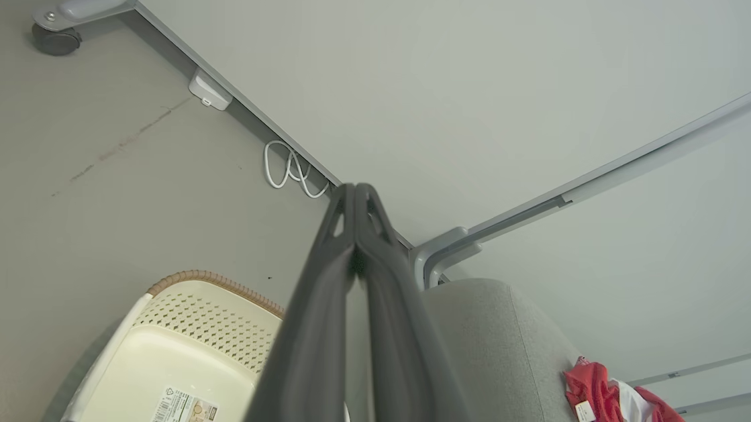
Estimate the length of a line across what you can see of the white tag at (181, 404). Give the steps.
True size ≈ 7.1 cm
Edge pixels: (158, 404), (213, 404)
Size in the image = 213 − 158 = 55 px
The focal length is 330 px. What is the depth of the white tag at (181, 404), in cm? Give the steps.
Depth = focal length × true size ÷ size in the image = 330 × 7.1 ÷ 55 = 42.6 cm
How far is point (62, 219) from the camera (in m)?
0.430
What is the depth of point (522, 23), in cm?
59.4
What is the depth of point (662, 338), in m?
1.096
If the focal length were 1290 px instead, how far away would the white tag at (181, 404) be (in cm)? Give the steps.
Depth = focal length × true size ÷ size in the image = 1290 × 7.1 ÷ 55 = 166.5 cm
